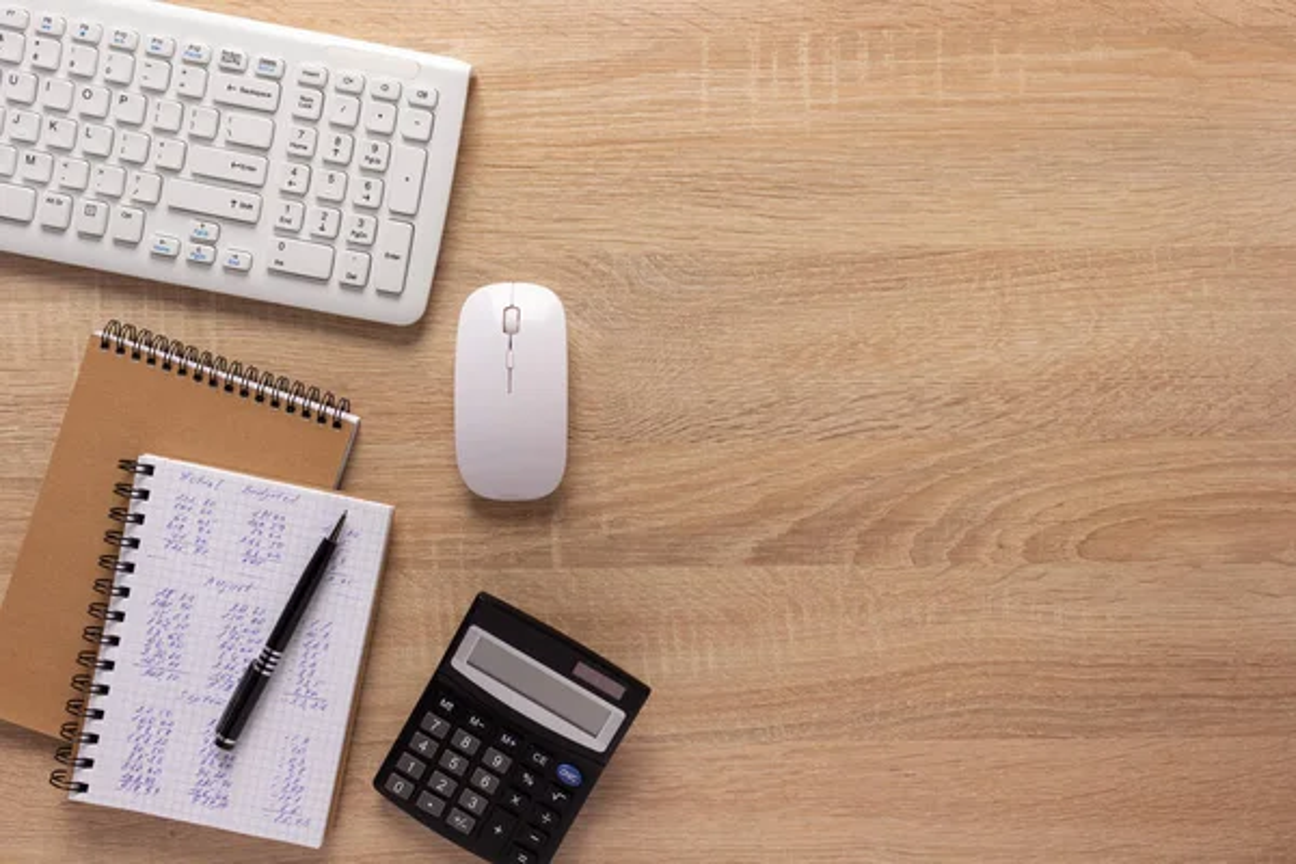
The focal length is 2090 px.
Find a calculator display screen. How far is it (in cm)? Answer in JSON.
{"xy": [538, 685], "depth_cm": 105.7}
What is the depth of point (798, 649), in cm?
108.0
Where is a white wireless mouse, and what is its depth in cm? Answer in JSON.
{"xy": [510, 392], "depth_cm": 103.3}
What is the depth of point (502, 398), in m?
1.033
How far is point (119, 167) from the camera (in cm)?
103.9
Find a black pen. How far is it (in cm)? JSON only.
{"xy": [275, 644], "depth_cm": 105.2}
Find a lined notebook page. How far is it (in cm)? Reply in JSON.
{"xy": [210, 646], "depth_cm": 106.0}
